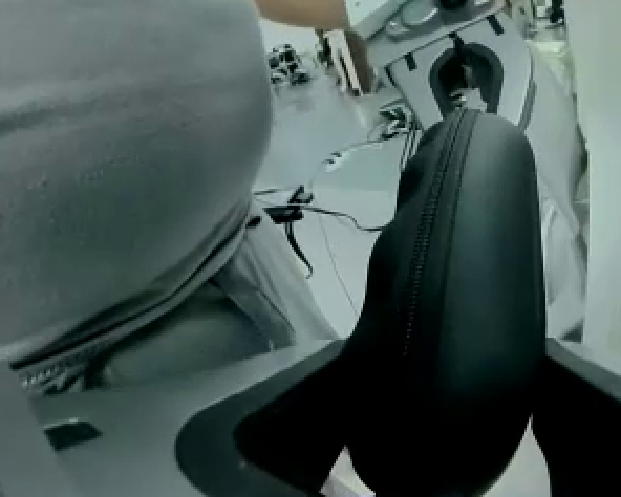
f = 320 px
By my estimate, the surface at (546,347) is 8.4 centimeters from the camera.
The straight-line distance between the surface at (319,166) and the surface at (424,97) is 196.5 centimeters.
The camera depth at the surface at (601,246) is 25.5 centimeters.
Seen from the camera, the surface at (596,34) lies further off than the surface at (424,97) by about 52.6 centimeters.
